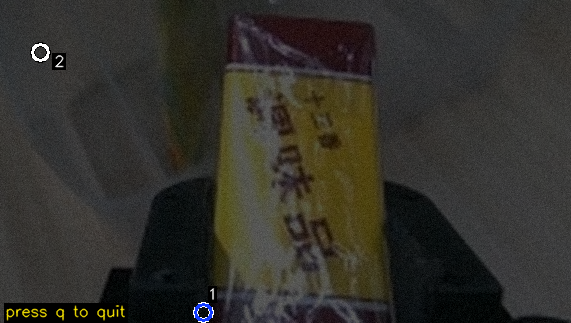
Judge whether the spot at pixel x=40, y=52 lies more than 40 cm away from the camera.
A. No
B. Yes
A
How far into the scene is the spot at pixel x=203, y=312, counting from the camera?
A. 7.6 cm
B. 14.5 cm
A
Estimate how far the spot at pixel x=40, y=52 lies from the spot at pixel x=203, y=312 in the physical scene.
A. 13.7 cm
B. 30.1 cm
B
